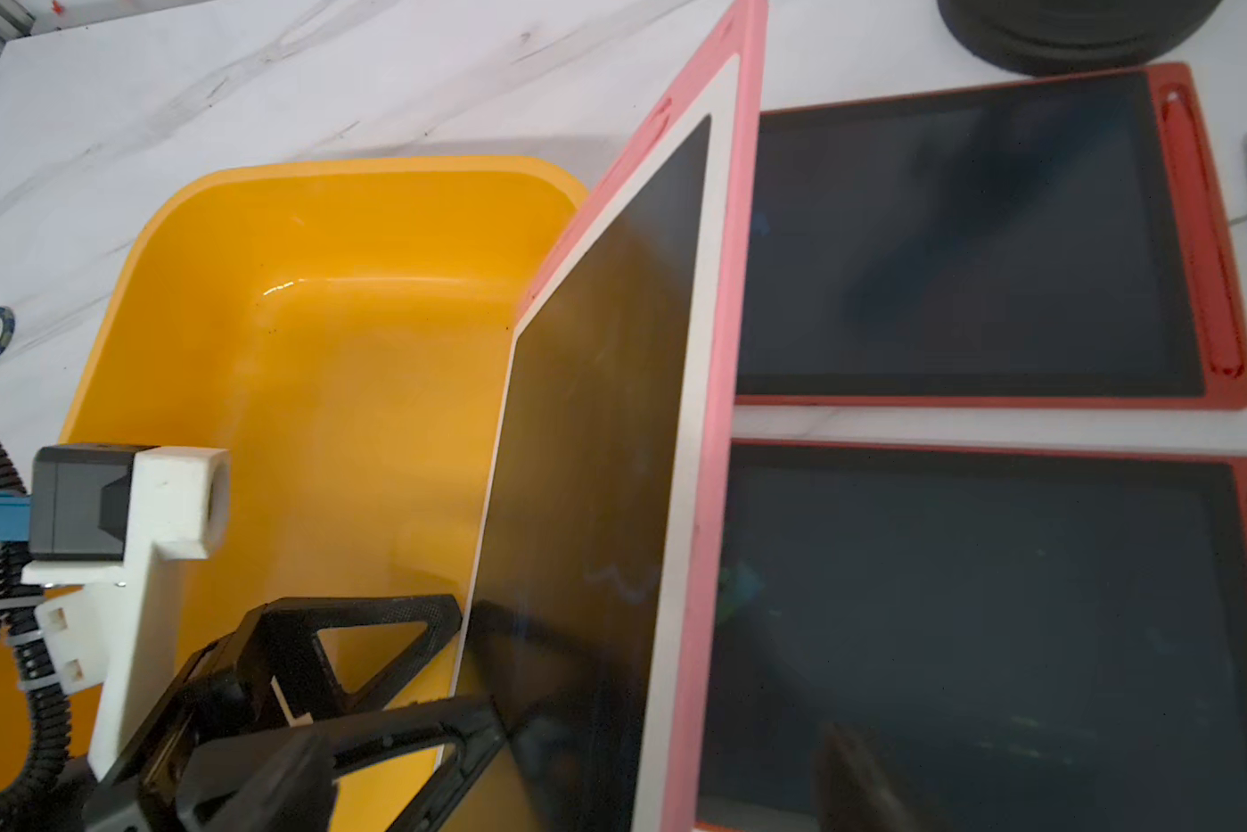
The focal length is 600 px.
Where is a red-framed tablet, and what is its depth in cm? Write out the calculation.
Location: (988, 247)
Edge pixels: (996, 405), (1000, 86)
Size in pixels = sqrt((1000 - 996)^2 + (405 - 86)^2) = 319 px
Real size: about 14.4 cm
Depth = focal length * real size / size in pixels = 600 * 14.4 / 319 = 27.1 cm
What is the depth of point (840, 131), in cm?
29.0
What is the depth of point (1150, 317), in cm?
23.4
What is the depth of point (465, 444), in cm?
29.7
